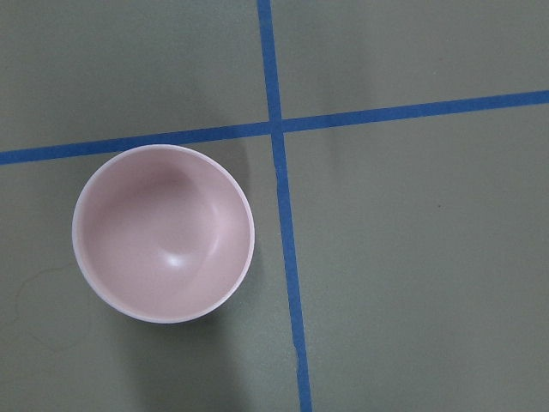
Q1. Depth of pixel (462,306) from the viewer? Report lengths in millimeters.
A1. ~342 millimeters

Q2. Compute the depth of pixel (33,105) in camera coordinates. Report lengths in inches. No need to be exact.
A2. ~12 inches

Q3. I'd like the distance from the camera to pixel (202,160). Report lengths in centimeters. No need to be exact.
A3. ~27 centimeters

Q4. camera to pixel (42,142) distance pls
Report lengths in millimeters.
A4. ~314 millimeters

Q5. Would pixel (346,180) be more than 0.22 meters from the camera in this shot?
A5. yes

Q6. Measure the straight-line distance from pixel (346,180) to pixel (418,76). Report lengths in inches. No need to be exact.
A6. ~4 inches

